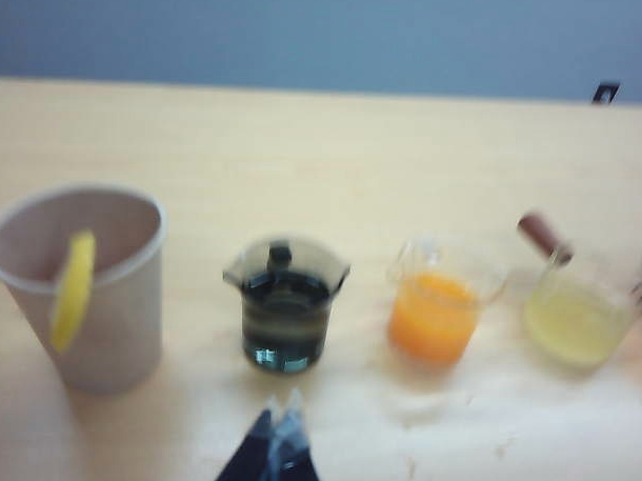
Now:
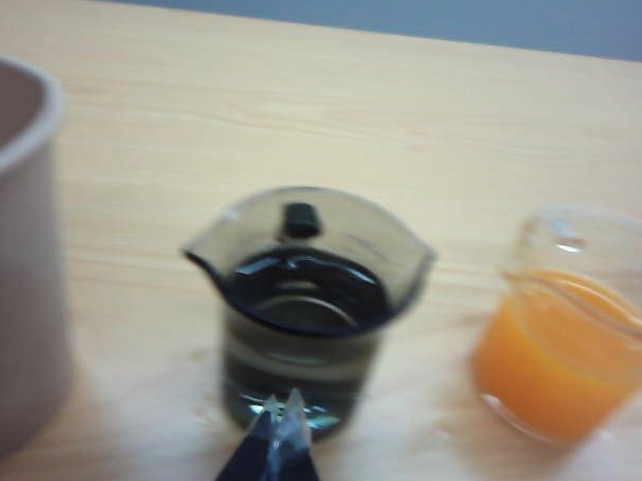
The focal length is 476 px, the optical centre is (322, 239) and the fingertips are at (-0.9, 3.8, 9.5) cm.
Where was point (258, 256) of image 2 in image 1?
[259, 276]
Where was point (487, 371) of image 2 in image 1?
[394, 331]
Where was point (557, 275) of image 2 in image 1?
[423, 276]
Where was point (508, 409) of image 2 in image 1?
[407, 351]
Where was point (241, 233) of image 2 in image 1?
[250, 263]
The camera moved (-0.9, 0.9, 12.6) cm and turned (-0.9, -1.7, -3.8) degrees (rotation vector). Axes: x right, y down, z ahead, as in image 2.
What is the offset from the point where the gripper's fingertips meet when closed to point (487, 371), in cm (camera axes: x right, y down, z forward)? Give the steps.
In image 1: (394, 331)
Lens distortion: small
Without the rotation = (394, 331) rotated by (0.9, 1.7, 3.8) degrees = (402, 329)
Parallax in x = 402 − 487 = -85 px
Pixels from centre = 402 − 322 = 80 px
Depth = (focal length × move right − pixels from centre × move ahead) ÷ parallax = (476 × (-0.9) − 80 × 12.6) ÷ (-85) = (-428.4 − 1008) ÷ (-85) = -1436.4 ÷ (-85) = 16.9 cm
Right of the camera = (x − centre x) × depth ÷ focal length = (487 − 322) × 16.9 ÷ 476 = 5.9 cm
Down from the camera = (y − centre y) × depth ÷ focal length = (371 − 239) × 16.9 ÷ 476 = 4.7 cm
From the fingertips = (right, down, depth) − fingertips = (5.9, 4.7, 16.9) − (-0.9, 3.8, 9.5) = (6.8, 0.9, 7.4) cm
Would closing now pinch that exact spot? no
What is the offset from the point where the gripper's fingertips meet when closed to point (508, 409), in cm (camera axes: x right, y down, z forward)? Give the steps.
In image 1: (407, 351)
Lens distortion: small
Without the rotation = (407, 351) rotated by (0.9, 1.7, 3.8) degrees = (414, 350)
Parallax in x = 414 − 508 = -94 px
Pixels from centre = 414 − 322 = 92 px
Depth = (focal length × move right − pixels from centre × move ahead) ÷ parallax = (476 × (-0.9) − 92 × 12.6) ÷ (-94) = (-428.4 − 1159.2) ÷ (-94) = -1587.6 ÷ (-94) = 16.9 cm
Right of the camera = (x − centre x) × depth ÷ focal length = (508 − 322) × 16.9 ÷ 476 = 6.6 cm
Down from the camera = (y − centre y) × depth ÷ focal length = (409 − 239) × 16.9 ÷ 476 = 6.0 cm
From the fingertips = (right, down, depth) − fingertips = (6.6, 6.0, 16.9) − (-0.9, 3.8, 9.5) = (7.5, 2.2, 7.4) cm
Would closing now pinch that exact spot? no
